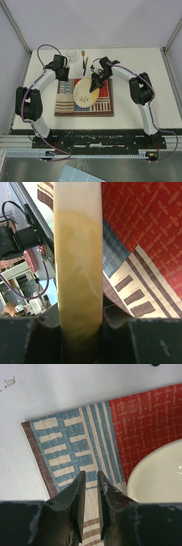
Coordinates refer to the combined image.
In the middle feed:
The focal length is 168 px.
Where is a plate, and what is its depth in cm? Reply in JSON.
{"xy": [78, 250], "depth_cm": 6.3}
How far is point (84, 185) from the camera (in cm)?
6.2
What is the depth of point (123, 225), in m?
0.191
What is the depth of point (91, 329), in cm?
6.9
